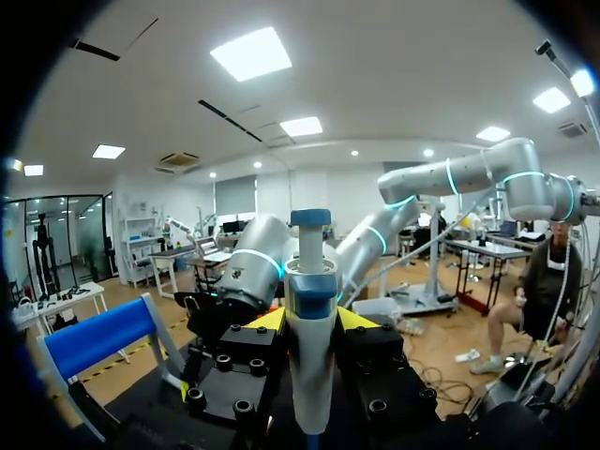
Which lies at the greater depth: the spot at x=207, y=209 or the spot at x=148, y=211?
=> the spot at x=207, y=209
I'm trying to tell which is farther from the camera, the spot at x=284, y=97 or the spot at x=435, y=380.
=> the spot at x=284, y=97
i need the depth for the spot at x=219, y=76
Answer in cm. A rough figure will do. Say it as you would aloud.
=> one hundred thirty-six centimetres
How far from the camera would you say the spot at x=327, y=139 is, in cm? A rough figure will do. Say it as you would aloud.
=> three hundred fifty-seven centimetres
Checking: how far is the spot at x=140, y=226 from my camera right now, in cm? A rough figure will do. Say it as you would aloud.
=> three hundred thirty-nine centimetres
